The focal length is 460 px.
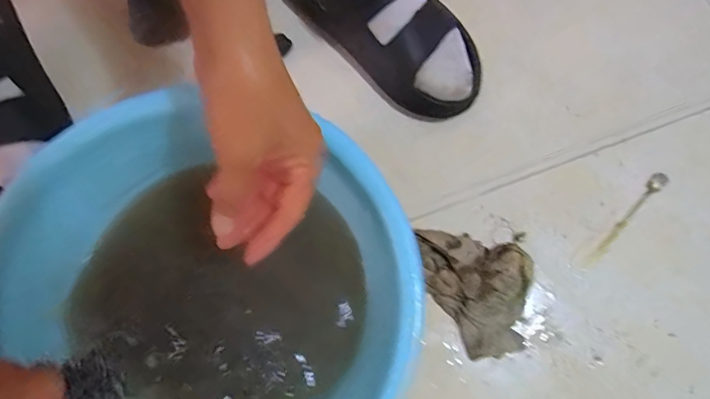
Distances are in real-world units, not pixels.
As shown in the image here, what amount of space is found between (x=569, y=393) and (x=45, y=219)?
1.707 ft

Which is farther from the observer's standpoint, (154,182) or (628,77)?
(628,77)

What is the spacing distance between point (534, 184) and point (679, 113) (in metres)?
0.209

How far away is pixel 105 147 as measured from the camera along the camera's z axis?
1.377ft

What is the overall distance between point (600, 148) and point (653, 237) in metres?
0.115

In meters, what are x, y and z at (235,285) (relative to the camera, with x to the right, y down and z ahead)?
(-0.113, 0.082, 0.438)

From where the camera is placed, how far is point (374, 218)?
391 millimetres

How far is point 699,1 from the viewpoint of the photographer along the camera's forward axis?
60.1 cm

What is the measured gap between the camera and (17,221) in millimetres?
379

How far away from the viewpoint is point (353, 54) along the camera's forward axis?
0.540 m

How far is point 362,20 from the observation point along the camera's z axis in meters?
0.507

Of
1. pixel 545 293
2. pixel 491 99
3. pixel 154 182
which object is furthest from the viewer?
pixel 491 99

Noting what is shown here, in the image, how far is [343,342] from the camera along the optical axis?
424mm

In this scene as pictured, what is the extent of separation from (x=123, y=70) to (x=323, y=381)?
40.4cm

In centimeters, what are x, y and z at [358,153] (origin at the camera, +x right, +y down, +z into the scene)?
(0.3, -3.9, 39.3)

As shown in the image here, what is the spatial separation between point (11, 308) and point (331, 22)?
16.37 inches

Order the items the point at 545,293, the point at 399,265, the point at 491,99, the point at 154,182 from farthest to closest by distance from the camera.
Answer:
the point at 491,99, the point at 545,293, the point at 154,182, the point at 399,265

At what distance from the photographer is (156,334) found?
41.3cm

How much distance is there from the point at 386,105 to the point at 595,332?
1.115 ft

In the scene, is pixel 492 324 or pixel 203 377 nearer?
pixel 203 377

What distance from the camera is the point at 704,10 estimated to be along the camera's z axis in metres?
0.597

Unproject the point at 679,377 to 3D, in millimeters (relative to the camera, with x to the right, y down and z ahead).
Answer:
(335, 184, 474)

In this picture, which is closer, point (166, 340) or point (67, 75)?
point (166, 340)
